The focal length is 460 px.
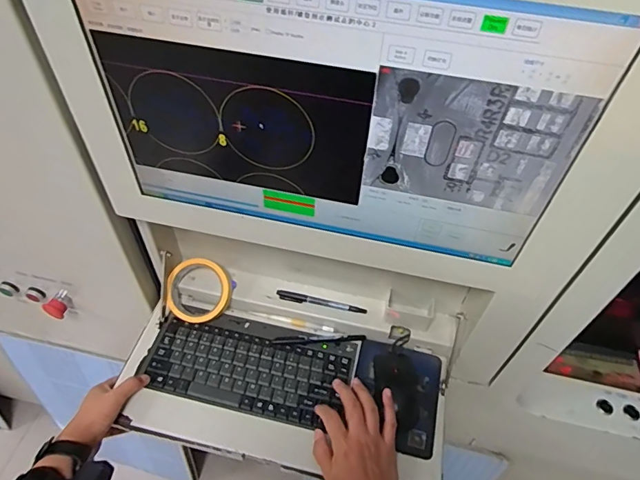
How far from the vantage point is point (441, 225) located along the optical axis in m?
0.457

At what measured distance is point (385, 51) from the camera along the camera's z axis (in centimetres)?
33.4

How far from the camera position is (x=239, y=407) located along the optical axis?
621 mm

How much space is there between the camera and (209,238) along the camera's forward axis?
0.714m

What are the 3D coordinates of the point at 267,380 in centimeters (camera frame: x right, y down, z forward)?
(-7.4, 19.8, 64.7)

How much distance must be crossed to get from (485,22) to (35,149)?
3.916 ft

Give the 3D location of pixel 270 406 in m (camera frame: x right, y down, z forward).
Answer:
(-0.067, 0.225, 0.620)

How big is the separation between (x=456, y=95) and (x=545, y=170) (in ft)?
0.340

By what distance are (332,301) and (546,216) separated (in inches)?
14.19

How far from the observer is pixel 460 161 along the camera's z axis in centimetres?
39.2

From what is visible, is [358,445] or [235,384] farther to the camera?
[235,384]

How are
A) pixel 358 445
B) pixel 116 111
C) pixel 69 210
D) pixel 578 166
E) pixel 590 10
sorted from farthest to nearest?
pixel 69 210 → pixel 358 445 → pixel 116 111 → pixel 578 166 → pixel 590 10

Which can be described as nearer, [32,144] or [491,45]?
[491,45]

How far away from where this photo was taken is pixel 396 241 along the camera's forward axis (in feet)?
1.618

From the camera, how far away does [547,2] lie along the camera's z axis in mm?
286

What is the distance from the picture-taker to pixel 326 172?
17.03 inches

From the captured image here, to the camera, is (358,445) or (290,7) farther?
(358,445)

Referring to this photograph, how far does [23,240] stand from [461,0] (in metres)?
1.357

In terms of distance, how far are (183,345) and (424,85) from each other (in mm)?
510

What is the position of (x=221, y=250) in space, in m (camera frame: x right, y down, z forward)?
(-0.156, 0.017, 0.729)

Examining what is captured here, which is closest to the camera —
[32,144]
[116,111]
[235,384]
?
[116,111]

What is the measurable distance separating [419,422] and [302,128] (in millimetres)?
431

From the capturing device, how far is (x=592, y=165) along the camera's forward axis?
365 mm
